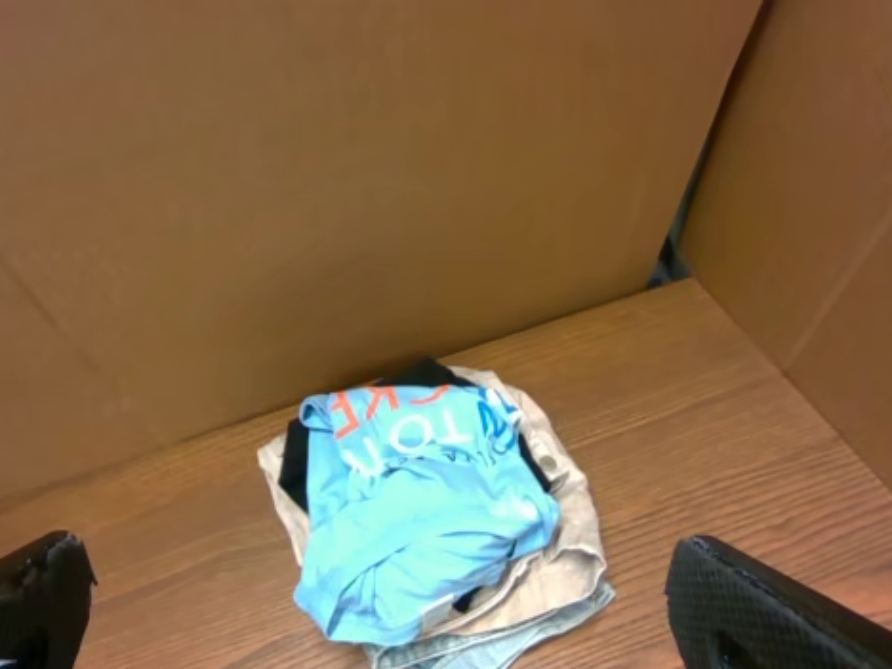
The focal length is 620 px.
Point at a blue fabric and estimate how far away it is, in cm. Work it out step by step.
Position in the image: (431, 507)
Endpoints: (311, 516), (557, 516)
Apparent span = 557 - 311 = 246 px
True span ≈ 20.4 cm
Distance = focal length · true span / apparent span = 620 · 20.4 / 246 = 51.4 cm
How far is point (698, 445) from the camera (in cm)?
64.6
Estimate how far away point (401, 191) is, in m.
0.547
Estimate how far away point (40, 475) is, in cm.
70.8
